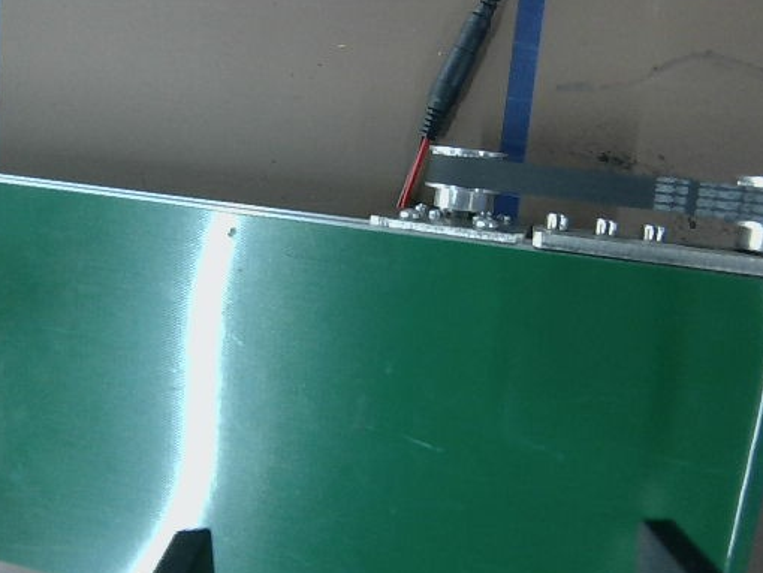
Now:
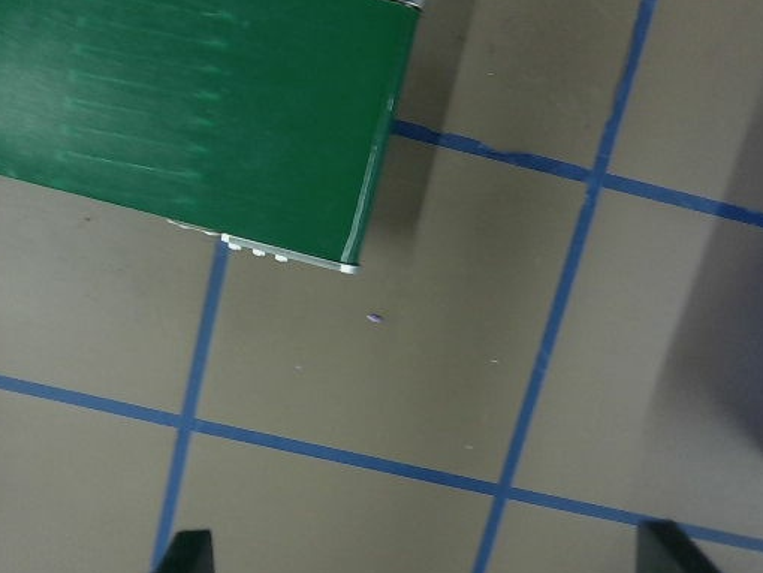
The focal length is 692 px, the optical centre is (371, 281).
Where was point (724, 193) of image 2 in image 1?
out of view
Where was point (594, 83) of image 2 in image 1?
out of view
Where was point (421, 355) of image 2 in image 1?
out of view
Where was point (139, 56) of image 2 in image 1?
[304, 406]
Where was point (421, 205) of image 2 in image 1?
out of view
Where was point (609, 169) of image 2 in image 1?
out of view
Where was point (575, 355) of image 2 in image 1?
out of view
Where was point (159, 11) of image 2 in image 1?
[328, 334]
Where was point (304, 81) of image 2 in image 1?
[586, 428]
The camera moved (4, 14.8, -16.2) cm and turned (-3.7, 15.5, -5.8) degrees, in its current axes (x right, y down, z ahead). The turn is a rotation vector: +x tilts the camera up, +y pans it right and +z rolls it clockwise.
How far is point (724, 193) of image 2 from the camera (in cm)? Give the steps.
Same point in image 1: out of view, so can't triangulate
Depth by eye ~ 48.1 cm
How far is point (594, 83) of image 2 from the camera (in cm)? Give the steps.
Same point in image 1: out of view, so can't triangulate
Depth by eye ~ 46.4 cm
